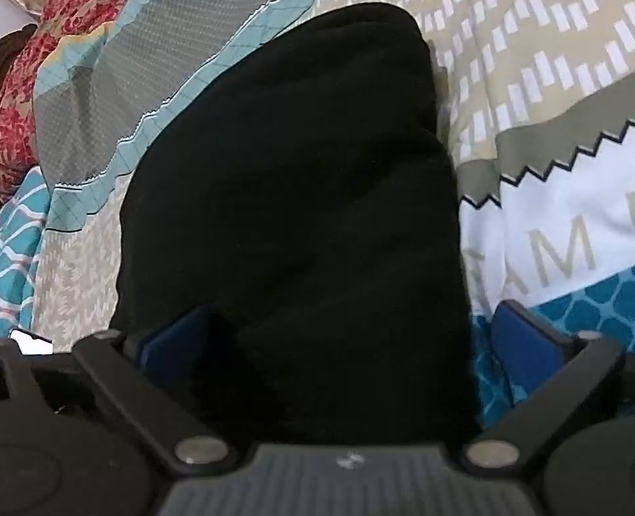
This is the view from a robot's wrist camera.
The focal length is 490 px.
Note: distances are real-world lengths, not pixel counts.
Prompt: Estimate the distance that separates the spot at pixel (215,246) and the spot at pixel (2,80). Roughly is fine. Write numbers in words.
Response: one hundred forty-five centimetres

Prompt: From the camera, how far is the spot at pixel (112,250)? Roughly is fine. Write numbers in words.
Response: fifty-two centimetres

Prompt: Is the spot at pixel (2,80) nearer the camera than the spot at pixel (215,246), or is it the reverse?
Response: the spot at pixel (215,246)

Prompt: How far is the spot at pixel (137,303) from where the picture was taken? Roughly is fine. Write numbers in words.
Response: seventeen centimetres

Prompt: How far does the camera sit from the spot at pixel (316,354)? Roughly is fine. Write numbers in words.
Response: thirteen centimetres

